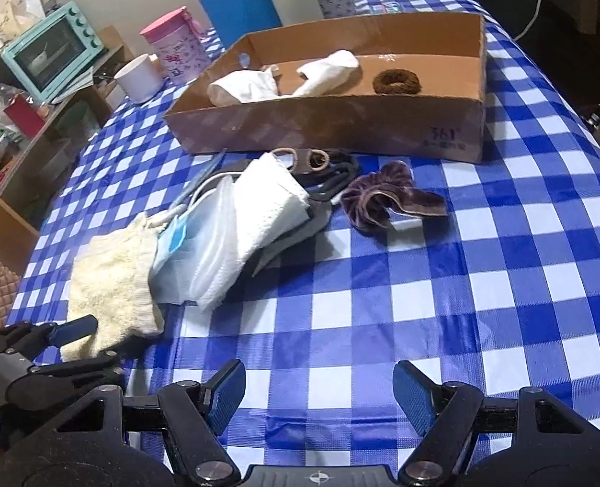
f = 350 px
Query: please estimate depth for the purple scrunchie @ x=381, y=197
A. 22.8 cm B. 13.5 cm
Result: A
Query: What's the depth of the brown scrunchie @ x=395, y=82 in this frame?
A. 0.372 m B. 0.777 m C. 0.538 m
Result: A
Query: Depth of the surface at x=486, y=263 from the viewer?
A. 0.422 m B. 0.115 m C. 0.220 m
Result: C
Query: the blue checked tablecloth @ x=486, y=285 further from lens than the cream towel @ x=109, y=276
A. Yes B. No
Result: B
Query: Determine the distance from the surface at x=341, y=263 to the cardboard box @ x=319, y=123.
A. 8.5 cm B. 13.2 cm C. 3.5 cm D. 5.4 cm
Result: B
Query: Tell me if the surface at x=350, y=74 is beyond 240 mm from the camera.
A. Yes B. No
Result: A
